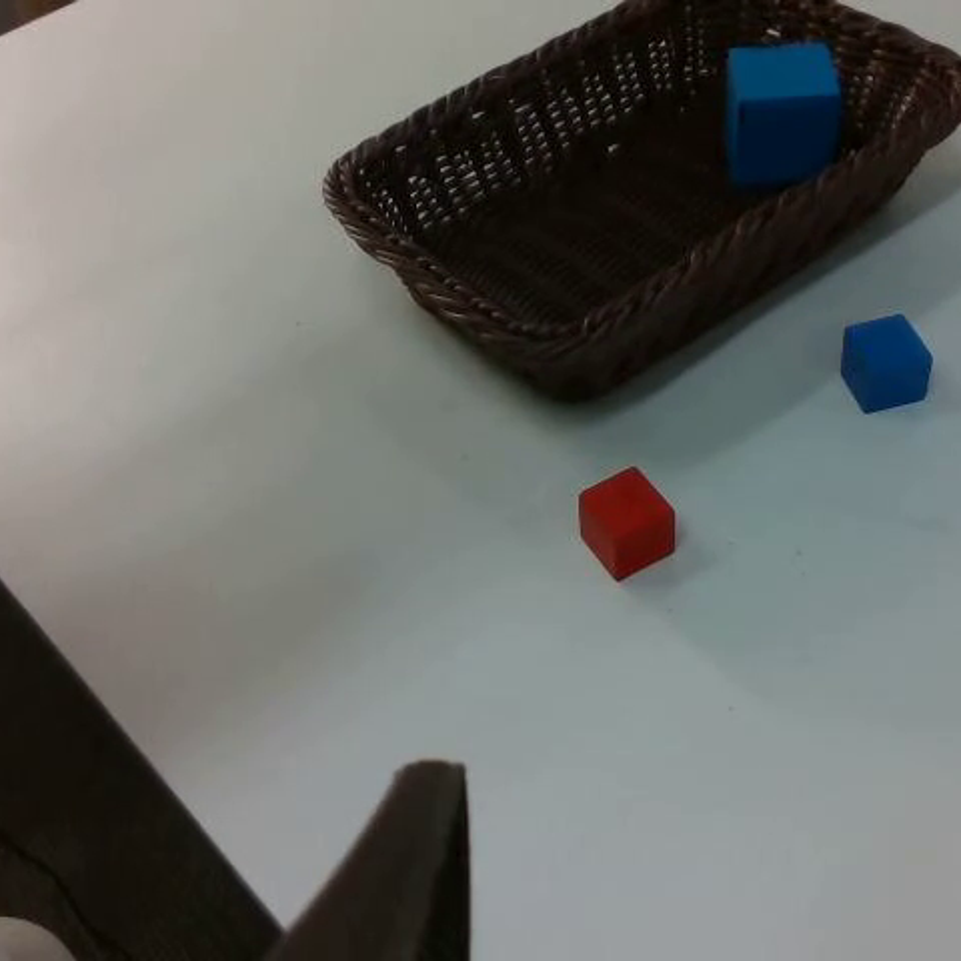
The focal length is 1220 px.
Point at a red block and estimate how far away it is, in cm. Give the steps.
Pixel: (627, 525)
Edges: (605, 481), (650, 566)
Apparent size = √((650 - 605)² + (566 - 481)²) = 96 px
Real size ≈ 3.9 cm
Depth = focal length · real size / apparent size = 1220 · 3.9 / 96 = 49.6 cm
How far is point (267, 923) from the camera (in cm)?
42.2
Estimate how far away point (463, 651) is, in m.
0.482
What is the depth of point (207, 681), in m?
0.485
